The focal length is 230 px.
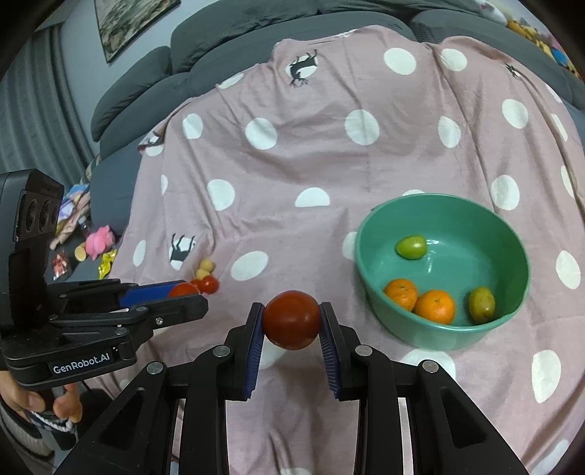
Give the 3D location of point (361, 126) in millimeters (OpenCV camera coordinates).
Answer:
(132, -236, 366)

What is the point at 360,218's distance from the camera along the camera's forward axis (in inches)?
13.58

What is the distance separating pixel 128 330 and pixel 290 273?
0.864 feet

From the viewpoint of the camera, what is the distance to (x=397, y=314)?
162 mm

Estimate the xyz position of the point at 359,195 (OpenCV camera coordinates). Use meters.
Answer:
(0.136, -0.110, 0.427)

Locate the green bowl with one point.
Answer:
(511, 226)

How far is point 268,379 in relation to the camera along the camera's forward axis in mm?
202

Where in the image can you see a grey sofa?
(154, 77)

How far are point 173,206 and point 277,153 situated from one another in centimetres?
25.8

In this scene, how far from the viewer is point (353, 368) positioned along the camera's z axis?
2.88 inches

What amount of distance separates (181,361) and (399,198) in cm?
34.3

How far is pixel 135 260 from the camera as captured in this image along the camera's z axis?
18.97 inches

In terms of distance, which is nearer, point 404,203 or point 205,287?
point 404,203

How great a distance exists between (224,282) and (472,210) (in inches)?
15.56

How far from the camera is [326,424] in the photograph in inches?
6.17

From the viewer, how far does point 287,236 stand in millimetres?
409

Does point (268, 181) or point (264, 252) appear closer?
point (264, 252)

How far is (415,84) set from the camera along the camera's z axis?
11.76 inches

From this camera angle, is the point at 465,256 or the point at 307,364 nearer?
the point at 307,364
